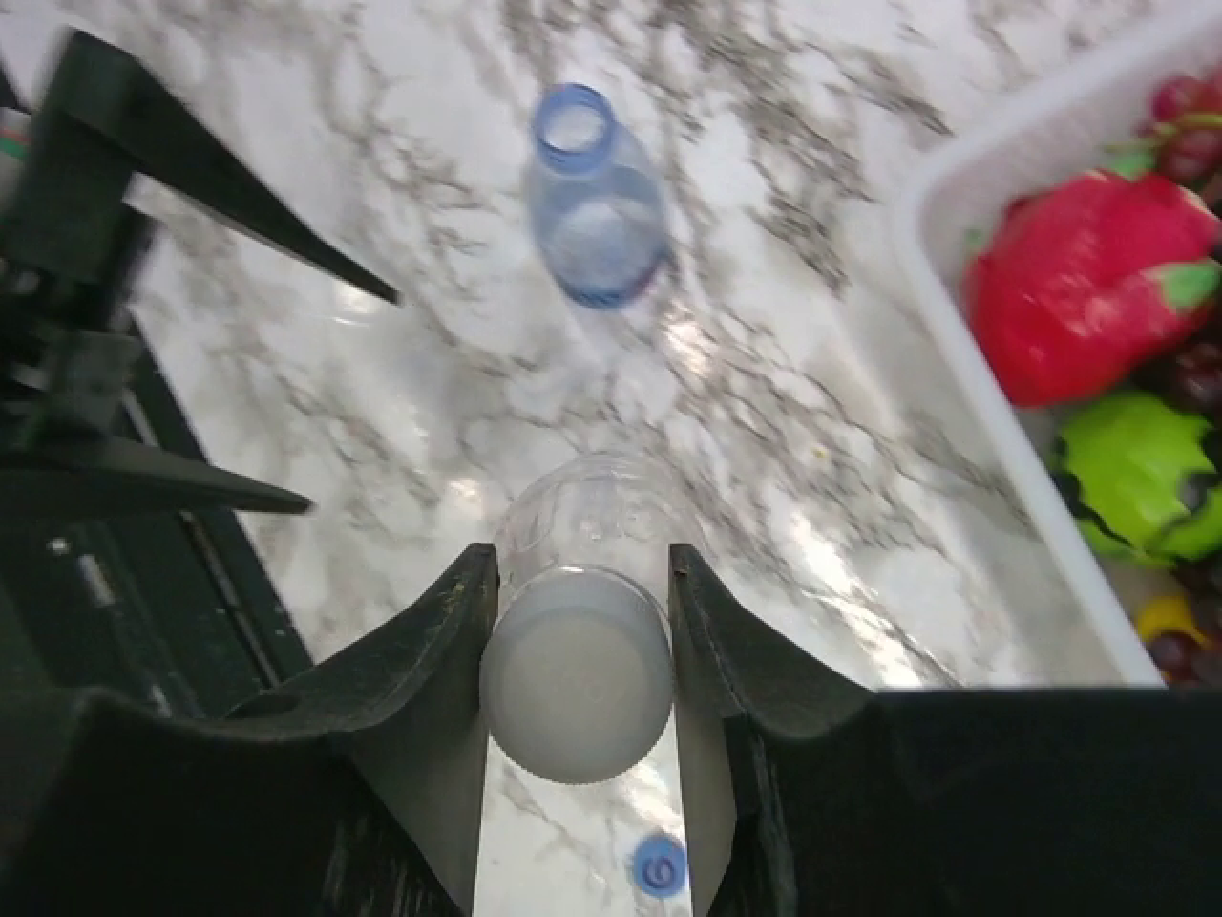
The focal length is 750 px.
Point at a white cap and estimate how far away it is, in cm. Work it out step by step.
Pixel: (575, 669)
Opposite edges: (577, 572), (577, 782)
Span in the image = 782 - 572 = 210 px
Physical span ~ 3.3 cm
Depth = focal length * physical span / span in the image = 750 * 3.3 / 210 = 11.8 cm
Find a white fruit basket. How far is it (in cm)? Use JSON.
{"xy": [1045, 134], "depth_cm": 32.4}
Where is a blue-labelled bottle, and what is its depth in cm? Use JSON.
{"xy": [592, 182], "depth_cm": 29.2}
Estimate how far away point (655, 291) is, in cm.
43.0
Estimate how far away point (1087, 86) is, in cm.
30.4
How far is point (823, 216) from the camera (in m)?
0.42
